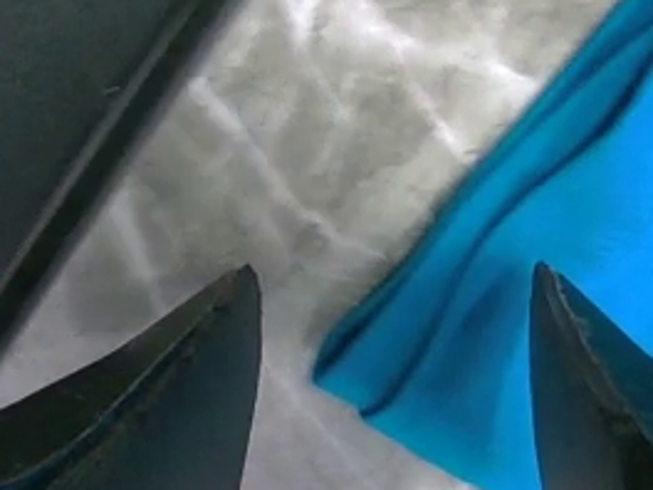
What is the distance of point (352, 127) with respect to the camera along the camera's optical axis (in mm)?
144

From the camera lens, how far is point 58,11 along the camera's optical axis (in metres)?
0.13

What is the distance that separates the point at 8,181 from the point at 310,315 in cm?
4.9

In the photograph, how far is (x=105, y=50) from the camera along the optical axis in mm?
134

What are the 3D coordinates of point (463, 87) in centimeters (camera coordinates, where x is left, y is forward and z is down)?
(-2.1, 14.3, -2.4)

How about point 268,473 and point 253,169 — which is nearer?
point 253,169

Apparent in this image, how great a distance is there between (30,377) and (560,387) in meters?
0.09

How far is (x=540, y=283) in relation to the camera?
136mm

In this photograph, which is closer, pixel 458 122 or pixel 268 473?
pixel 458 122

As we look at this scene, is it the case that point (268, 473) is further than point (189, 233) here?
Yes

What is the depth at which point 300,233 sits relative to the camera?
0.15 m

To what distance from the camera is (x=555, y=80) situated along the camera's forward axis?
14.4 cm

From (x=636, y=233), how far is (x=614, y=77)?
0.03 metres

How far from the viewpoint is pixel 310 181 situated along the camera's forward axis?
0.15 m

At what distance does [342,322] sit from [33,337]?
47mm

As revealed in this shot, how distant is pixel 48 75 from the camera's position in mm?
134

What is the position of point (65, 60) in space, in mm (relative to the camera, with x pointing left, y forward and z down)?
(35, 134, -25)

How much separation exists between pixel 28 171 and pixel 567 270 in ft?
0.27

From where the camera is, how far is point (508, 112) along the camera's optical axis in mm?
146

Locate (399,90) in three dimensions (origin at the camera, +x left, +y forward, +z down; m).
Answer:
(-0.011, 0.142, -0.023)

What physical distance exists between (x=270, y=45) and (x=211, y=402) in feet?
0.17
